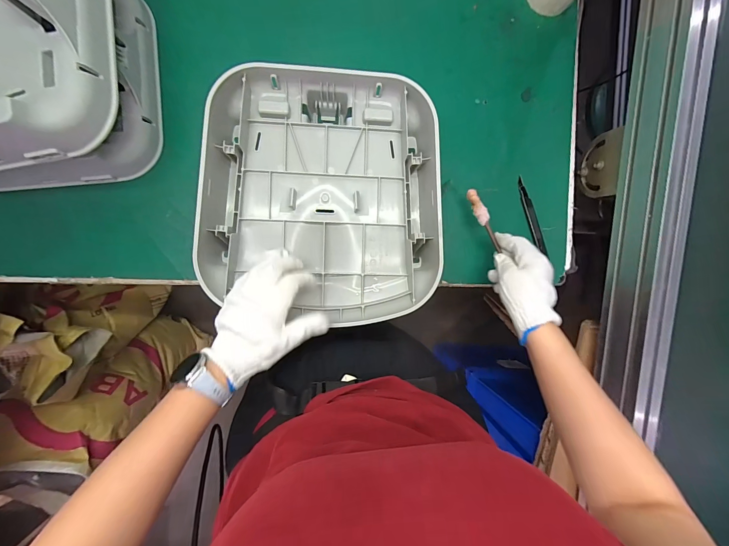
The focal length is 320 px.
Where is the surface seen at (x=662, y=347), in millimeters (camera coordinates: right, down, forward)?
(430, 108, 463)

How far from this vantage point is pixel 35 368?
0.68m

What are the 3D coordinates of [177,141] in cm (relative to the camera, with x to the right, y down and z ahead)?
(-28.9, -20.2, 50.1)

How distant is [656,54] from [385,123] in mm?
390

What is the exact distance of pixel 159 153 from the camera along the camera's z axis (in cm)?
49.4

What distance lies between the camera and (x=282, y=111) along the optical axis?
438mm

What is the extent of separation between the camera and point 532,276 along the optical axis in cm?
42.3

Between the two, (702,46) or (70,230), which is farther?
(70,230)

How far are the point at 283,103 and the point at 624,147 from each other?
51.7 centimetres

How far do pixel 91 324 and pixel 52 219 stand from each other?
18.46 inches

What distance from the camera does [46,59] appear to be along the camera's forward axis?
34.7cm

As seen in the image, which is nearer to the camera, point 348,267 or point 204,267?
point 204,267

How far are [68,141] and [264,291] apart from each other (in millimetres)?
283

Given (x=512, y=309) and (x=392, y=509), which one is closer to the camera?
(x=392, y=509)

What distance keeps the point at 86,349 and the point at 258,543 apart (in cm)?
85.2

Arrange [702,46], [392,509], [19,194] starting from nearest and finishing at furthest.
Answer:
1. [392,509]
2. [702,46]
3. [19,194]

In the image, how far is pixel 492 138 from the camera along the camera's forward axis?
55.3 cm

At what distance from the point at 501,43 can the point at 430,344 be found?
113.7 centimetres

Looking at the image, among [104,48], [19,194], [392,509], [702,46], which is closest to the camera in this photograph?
[392,509]

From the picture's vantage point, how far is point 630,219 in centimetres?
48.6

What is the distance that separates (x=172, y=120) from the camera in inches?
19.65

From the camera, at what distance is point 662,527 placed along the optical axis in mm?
261

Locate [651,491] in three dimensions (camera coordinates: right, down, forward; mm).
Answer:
(259, 197, 289)
